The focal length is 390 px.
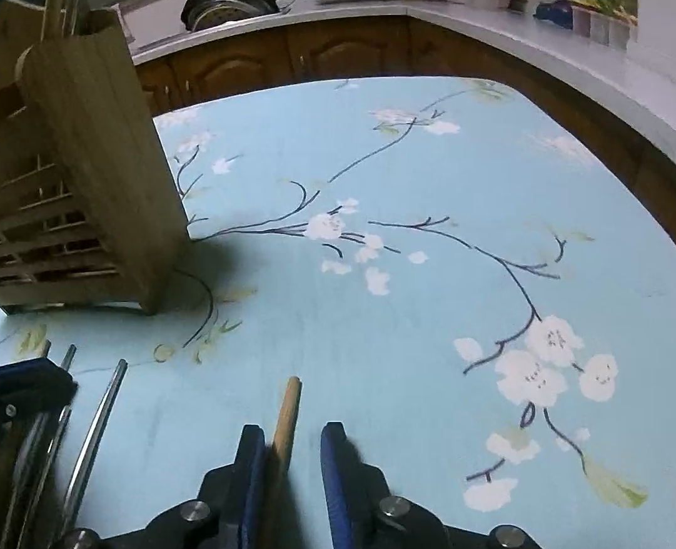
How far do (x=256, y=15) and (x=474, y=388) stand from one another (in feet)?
3.96

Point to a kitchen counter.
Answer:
(500, 27)

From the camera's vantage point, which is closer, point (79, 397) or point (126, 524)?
point (126, 524)

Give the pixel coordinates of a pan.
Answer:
[231,2]

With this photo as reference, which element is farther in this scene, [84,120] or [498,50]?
[498,50]

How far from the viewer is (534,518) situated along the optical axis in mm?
86

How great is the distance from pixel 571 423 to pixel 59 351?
0.737 feet

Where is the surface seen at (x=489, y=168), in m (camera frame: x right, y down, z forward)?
(0.098, -0.070, 0.228)

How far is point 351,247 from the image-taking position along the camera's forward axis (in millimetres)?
180

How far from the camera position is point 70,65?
0.335 feet

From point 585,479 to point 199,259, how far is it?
0.19 meters

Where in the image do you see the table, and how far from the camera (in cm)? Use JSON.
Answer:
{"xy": [469, 190], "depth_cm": 20.9}

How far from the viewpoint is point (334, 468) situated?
0.09 meters

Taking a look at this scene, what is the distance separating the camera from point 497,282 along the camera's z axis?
15.6cm

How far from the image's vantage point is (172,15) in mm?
1258

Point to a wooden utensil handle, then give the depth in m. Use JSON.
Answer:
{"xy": [286, 415], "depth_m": 0.120}

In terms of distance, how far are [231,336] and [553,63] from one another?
17.75 inches

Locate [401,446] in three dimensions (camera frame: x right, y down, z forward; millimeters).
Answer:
(21, 52, 110)

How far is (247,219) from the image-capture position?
208mm

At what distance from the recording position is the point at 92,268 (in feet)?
0.49

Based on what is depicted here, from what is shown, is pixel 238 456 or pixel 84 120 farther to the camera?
pixel 84 120
